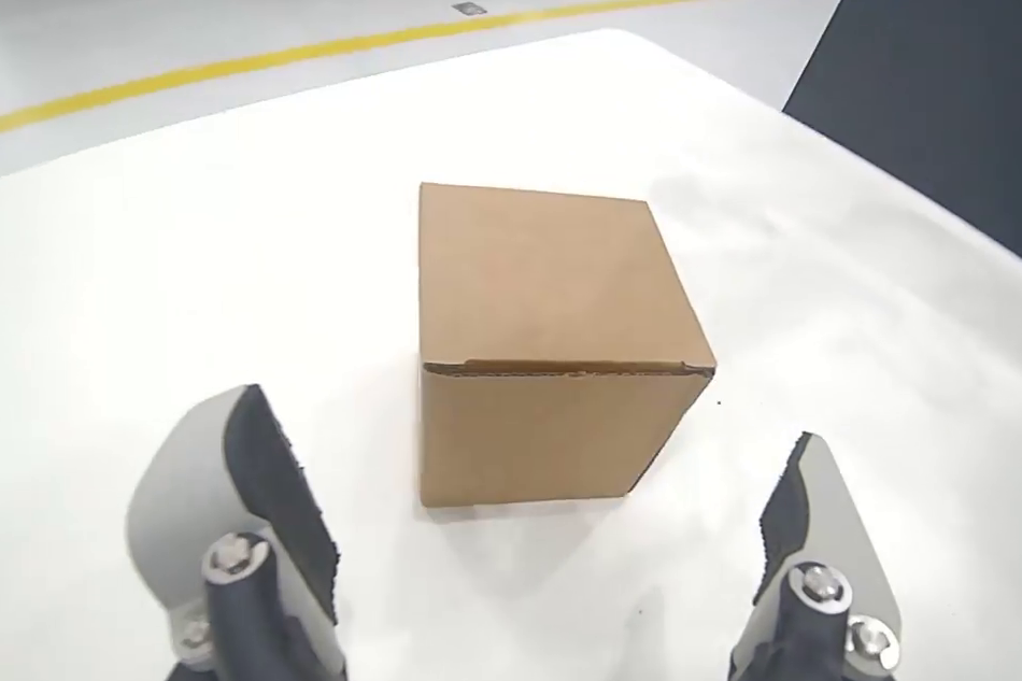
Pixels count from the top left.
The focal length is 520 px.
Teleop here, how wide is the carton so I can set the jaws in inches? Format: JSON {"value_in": 3.2}
